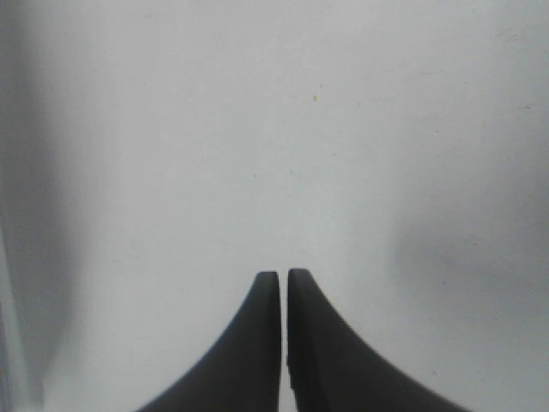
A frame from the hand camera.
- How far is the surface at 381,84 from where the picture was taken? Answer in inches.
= 9
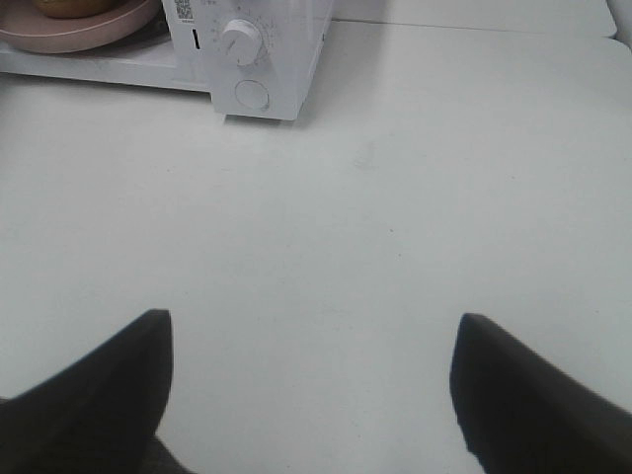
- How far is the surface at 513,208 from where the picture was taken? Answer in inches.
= 18
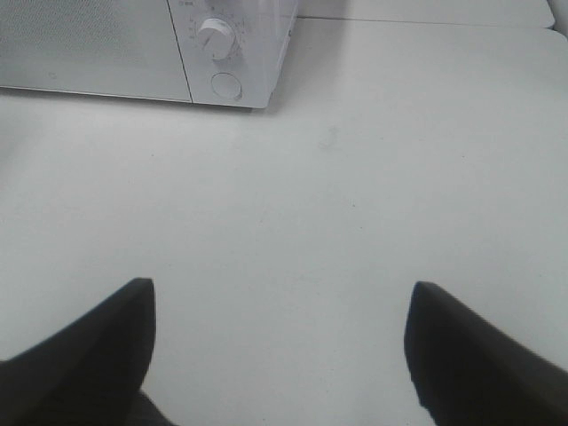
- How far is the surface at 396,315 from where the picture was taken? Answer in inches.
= 14
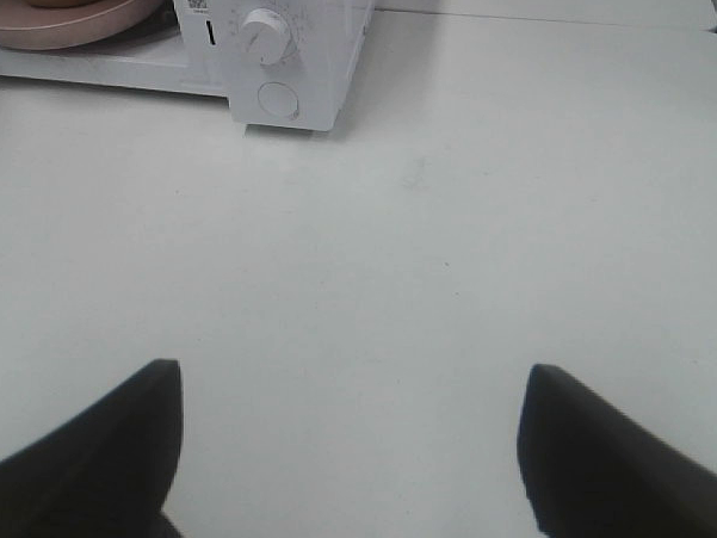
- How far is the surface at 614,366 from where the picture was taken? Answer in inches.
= 15
